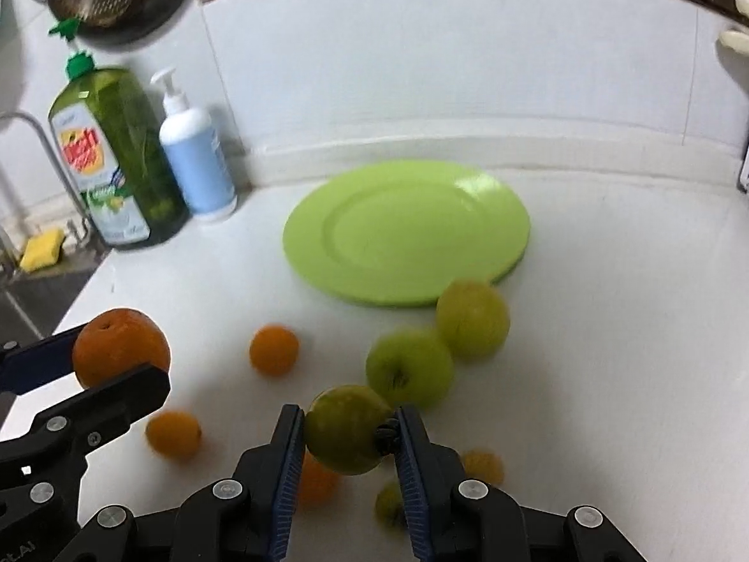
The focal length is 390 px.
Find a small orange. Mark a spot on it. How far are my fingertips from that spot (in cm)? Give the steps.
Where the fingertips would meet: pixel (351, 417), depth ≈ 12.9 cm
Small orange: pixel (273, 349), depth ≈ 25.3 cm
Forward = object depth - fingertip depth = 25.3 - 12.9 = 12.4 cm
Right of the fingertips ≈ -5.0 cm
Down from the fingertips ≈ -1.0 cm
Total distance = √(forward² + right² + down²) = √(12.4² + (-5.0)² + (-1.0)²) = 13.4 cm
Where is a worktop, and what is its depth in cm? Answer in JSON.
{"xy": [661, 381], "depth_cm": 20.4}
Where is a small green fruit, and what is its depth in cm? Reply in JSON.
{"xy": [347, 429], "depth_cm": 11.0}
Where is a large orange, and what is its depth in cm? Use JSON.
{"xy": [120, 346], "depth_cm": 12.6}
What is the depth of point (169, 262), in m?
0.400
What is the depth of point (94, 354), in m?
0.122
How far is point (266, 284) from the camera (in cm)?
34.2
